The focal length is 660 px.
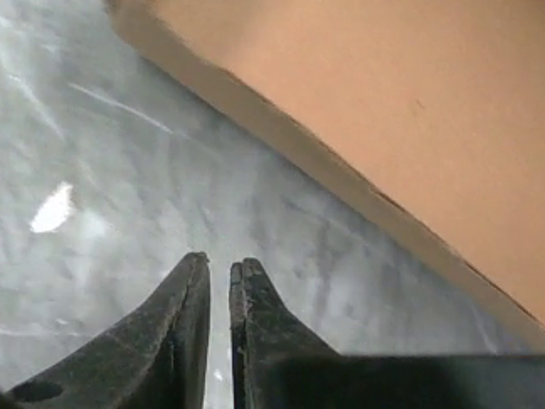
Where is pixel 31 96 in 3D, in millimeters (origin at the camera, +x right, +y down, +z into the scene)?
(-68, -30, 182)

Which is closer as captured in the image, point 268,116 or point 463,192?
point 268,116

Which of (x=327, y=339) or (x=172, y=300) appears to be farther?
(x=327, y=339)

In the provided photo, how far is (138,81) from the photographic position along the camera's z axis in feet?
0.609

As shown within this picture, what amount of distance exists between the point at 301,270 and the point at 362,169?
0.119ft

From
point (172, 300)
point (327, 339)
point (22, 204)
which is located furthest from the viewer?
point (327, 339)

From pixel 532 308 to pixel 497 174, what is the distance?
43 mm

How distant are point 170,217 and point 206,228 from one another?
11mm

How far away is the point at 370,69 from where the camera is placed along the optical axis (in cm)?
19.0

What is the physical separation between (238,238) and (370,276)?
0.142 ft

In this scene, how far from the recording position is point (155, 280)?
0.196m

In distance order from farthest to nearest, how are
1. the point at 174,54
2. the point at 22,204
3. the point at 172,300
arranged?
the point at 22,204
the point at 174,54
the point at 172,300

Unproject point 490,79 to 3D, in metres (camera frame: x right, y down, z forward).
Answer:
(0.064, -0.037, 0.197)

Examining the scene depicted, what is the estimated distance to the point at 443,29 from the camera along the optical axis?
193 mm

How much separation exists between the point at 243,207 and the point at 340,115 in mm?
39

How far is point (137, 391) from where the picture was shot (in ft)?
0.248

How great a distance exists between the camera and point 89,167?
0.188 metres

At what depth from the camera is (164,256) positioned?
0.195 meters

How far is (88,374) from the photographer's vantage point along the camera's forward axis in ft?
0.270

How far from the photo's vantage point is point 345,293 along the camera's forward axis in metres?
0.206

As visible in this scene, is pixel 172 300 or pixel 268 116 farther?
pixel 268 116

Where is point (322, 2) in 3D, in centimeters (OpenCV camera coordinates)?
(1.4, -5.7, 18.5)
